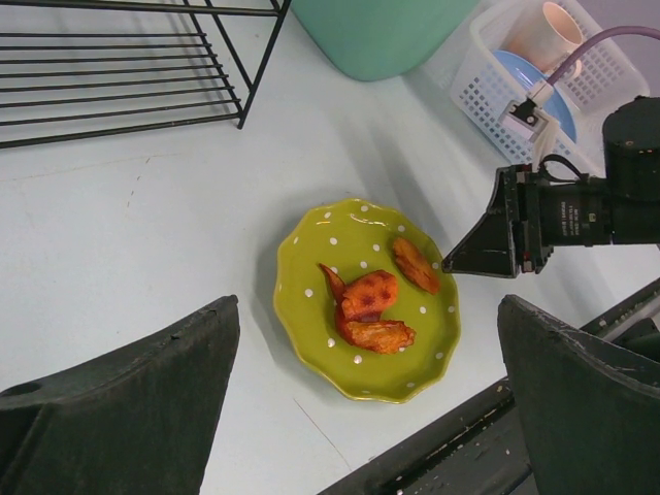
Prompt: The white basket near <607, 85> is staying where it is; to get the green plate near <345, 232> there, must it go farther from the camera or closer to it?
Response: farther

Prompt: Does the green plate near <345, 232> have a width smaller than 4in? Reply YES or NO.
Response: NO

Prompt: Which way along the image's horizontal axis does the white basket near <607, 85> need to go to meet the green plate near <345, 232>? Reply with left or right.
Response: left

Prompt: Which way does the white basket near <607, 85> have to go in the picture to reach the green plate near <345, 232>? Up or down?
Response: down

